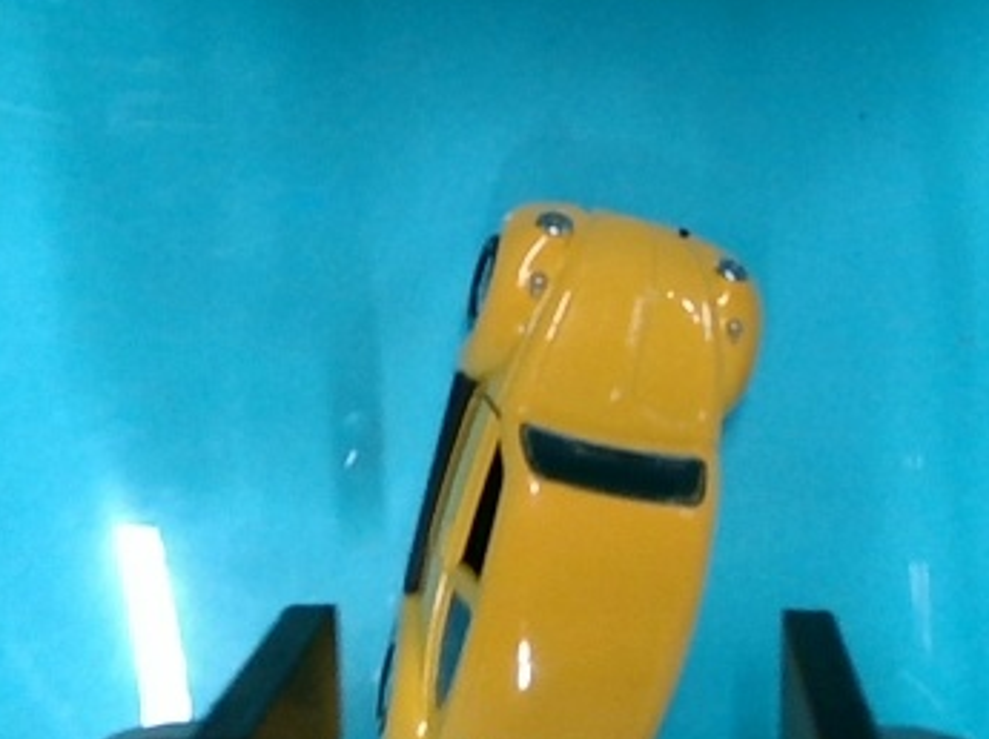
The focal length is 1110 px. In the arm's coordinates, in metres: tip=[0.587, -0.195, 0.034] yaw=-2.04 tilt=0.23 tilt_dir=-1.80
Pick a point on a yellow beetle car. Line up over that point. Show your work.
Yellow beetle car: at (580, 517)
Spot straight below the gripper: (564, 655)
Error right in the picture ≈ 0.003 m
Error up in the picture ≈ 0.021 m
Picture right, in the arm's axes = (cos(yaw), sin(yaw)) = (cos(-2.04), sin(-2.04)) = (-0.452, -0.892)
Picture up, in the arm's axes = (-sin(yaw), cos(yaw)) = (0.892, -0.452)
Move = error right · picture right + error up · picture up = 0.003 · (-0.452, -0.892) + 0.021 · (0.892, -0.452) = (0.017, -0.012) m
New position = tip + move = (0.587, -0.195) + (0.017, -0.012) = (0.604, -0.207) m
Length of the move = √(0.017² + (-0.012)²) = 0.021 m
Lined up before moving (within 0.02 m)? 0.021 ≥ 0.02, so no
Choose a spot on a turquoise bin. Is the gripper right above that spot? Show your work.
Turquoise bin: at (7, 287)
Spot straight below the gripper: (564, 655)
Error right in the picture ≈ -0.085 m
Error up in the picture ≈ 0.055 m
Picture right, in the arm's axes = (cos(yaw), sin(yaw)) = (cos(-2.04), sin(-2.04)) = (-0.452, -0.892)
Picture up, in the arm's axes = (-sin(yaw), cos(yaw)) = (0.892, -0.452)
Move = error right · picture right + error up · picture up = -0.085 · (-0.452, -0.892) + 0.055 · (0.892, -0.452) = (0.087, 0.051) m
New position = tip + move = (0.587, -0.195) + (0.087, 0.051) = (0.674, -0.144) m
Length of the move = √(0.087² + 0.051²) = 0.101 m
Lined up (within 0.02 m)? 0.101 ≥ 0.02, so no
